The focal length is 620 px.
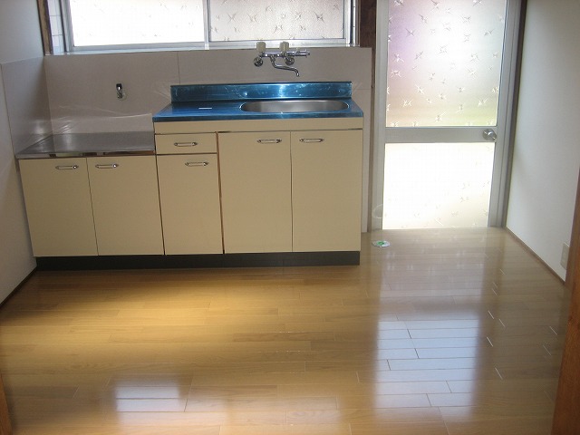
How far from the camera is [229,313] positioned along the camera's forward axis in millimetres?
3225

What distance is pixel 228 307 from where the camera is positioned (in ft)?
10.8

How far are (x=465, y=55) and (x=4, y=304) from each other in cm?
313

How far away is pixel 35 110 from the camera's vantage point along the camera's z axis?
3.76 metres

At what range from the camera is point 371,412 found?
95.0 inches

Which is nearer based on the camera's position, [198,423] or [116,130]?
[198,423]

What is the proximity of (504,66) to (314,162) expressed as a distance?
58.6 inches

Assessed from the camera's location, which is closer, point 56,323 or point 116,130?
point 56,323

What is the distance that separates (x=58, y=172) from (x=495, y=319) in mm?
2495

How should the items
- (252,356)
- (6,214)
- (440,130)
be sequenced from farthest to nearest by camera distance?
(440,130)
(6,214)
(252,356)

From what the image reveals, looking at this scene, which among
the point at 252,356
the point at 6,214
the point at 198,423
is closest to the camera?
the point at 198,423

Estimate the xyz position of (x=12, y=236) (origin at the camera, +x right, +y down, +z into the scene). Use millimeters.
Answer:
(-1547, 109, 3477)

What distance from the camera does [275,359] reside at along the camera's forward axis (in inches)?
110

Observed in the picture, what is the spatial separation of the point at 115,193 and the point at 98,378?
125 cm

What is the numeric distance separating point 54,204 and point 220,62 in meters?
1.32

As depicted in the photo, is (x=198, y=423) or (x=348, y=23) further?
(x=348, y=23)

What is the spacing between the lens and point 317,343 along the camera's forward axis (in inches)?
115

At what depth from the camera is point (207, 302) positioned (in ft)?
11.0

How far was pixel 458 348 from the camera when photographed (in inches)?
112

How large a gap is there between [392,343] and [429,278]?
79 cm

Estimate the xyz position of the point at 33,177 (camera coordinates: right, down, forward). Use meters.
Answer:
(-1.45, -0.23, 3.54)

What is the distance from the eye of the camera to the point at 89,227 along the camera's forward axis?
12.0ft

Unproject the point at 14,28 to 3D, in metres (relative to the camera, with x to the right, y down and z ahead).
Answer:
(-1.54, -1.06, 3.50)
